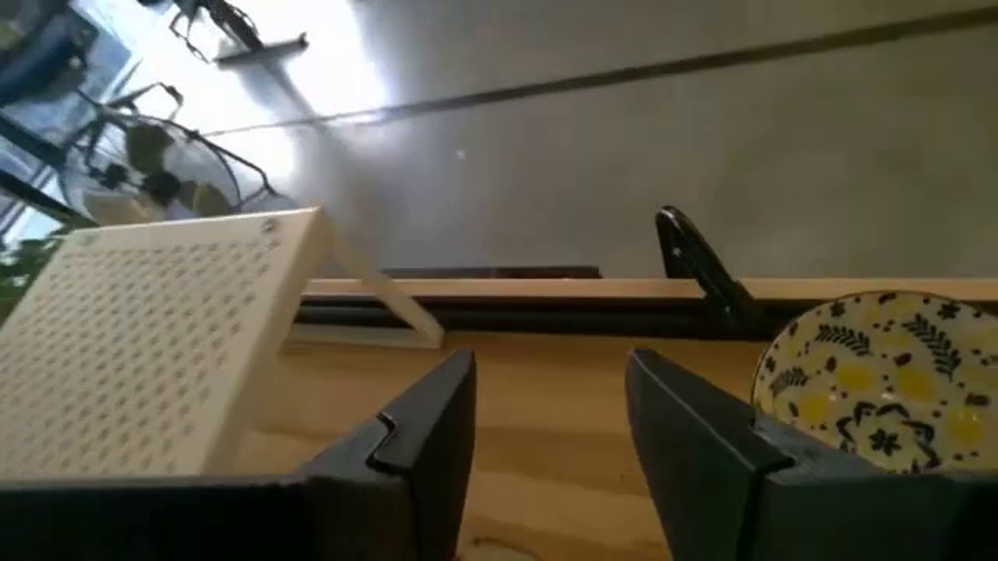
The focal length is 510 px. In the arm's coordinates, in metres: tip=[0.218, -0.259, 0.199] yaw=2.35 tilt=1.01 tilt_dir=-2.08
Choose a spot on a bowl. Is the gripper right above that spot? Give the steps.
Bowl: pixel (878, 366)
Where the gripper would land: (620, 438)
Error right in the image ≈ 0.106 m
Error up in the image ≈ 0.059 m
Image right, in the arm's axes = (cos(yaw), sin(yaw)) = (cos(2.35), sin(2.35)) = (-0.703, 0.711)
Image up, in the arm's axes = (-sin(yaw), cos(yaw)) = (-0.711, -0.703)
Move = error right * image right + error up * image up = 0.106 * (-0.703, 0.711) + 0.059 * (-0.711, -0.703) = (-0.116, 0.034) m
Target = tip + move = (0.218, -0.259) + (-0.116, 0.034) = (0.102, -0.225) m
Length of the move = sqrt((-0.116)^2 + 0.034^2) = 0.121 m
Lined up (within 0.02 m)? 0.121 >= 0.02, so no
